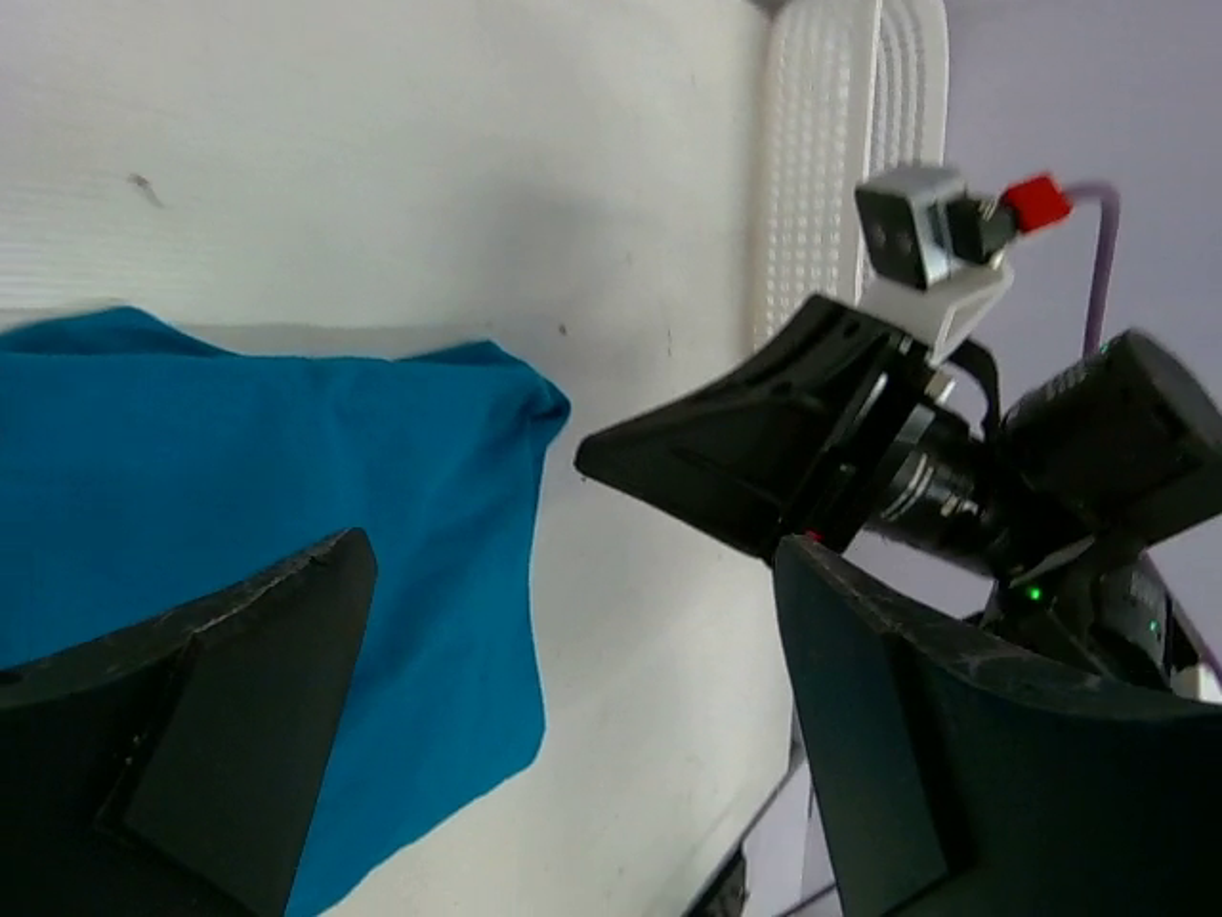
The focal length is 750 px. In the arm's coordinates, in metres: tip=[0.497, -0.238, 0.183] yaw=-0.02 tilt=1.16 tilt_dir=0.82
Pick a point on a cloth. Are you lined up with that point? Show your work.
Cloth: at (172, 463)
Where the gripper would land if lowered vertically: (198, 486)
Error right in the picture ≈ -0.007 m
Error up in the picture ≈ 0.008 m
Picture right, in the arm's axes = (cos(yaw), sin(yaw)) = (cos(-0.02), sin(-0.02)) = (1.000, -0.020)
Picture up, in the arm's axes = (-sin(yaw), cos(yaw)) = (0.020, 1.000)
Move = error right · picture right + error up · picture up = -0.007 · (1.000, -0.020) + 0.008 · (0.020, 1.000) = (-0.007, 0.008) m
New position = tip + move = (0.497, -0.238) + (-0.007, 0.008) = (0.490, -0.230) m
Length of the move = √((-0.007)² + 0.008²) = 0.011 m
Lined up (within 0.02 m)? 0.011 < 0.02, so yes
